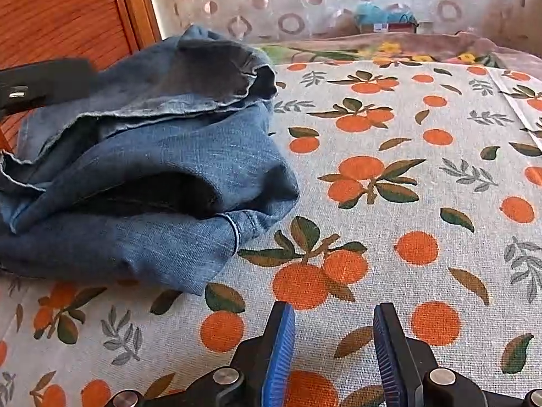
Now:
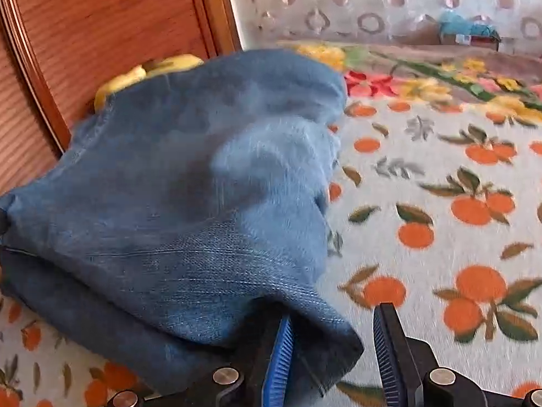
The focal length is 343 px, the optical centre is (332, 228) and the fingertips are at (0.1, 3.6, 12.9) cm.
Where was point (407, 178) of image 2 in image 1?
[306, 114]
